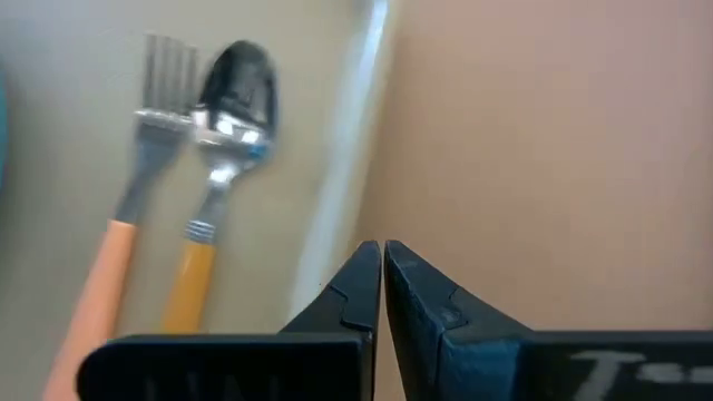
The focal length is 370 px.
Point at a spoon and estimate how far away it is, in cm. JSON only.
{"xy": [236, 107], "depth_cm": 20.0}
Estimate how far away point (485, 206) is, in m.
0.215
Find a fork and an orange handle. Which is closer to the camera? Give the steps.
Fork: pixel (164, 124), depth ≈ 19.9 cm
Orange handle: pixel (90, 332), depth ≈ 17.3 cm
Depths: 17.3 < 19.9
Closer to the camera: orange handle
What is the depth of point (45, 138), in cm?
18.9
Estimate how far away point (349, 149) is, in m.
0.205
